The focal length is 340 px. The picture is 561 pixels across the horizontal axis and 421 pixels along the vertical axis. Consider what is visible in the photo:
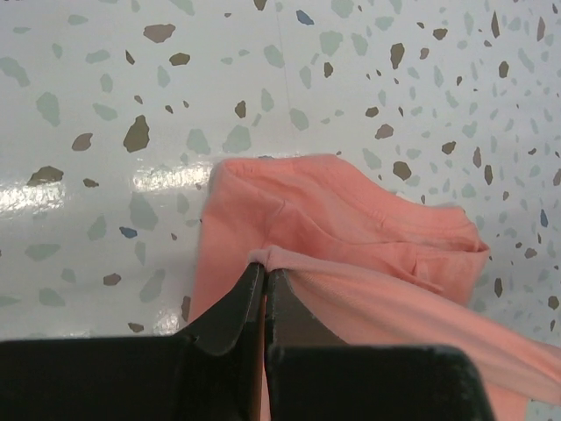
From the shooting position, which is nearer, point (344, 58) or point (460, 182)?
point (344, 58)

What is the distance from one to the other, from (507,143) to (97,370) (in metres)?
0.420

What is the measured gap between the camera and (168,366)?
3.3cm

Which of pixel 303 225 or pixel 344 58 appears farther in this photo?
pixel 344 58

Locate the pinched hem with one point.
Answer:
(267, 254)

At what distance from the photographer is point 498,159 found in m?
0.351

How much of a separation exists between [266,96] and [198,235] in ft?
0.374

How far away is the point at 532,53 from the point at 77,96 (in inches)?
17.38

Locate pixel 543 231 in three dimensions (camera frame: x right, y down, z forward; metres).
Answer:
(0.290, 0.021, 0.382)

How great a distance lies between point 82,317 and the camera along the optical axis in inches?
8.31

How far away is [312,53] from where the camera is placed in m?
0.268

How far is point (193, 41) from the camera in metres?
0.233

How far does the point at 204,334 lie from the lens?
0.246ft

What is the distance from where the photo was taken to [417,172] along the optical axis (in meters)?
0.310

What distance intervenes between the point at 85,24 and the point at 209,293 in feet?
0.617

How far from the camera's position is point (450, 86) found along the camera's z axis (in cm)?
32.4

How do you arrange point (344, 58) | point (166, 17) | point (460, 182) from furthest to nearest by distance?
point (460, 182) > point (344, 58) > point (166, 17)

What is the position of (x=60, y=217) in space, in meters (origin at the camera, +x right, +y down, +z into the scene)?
(-0.137, 0.002, 0.205)
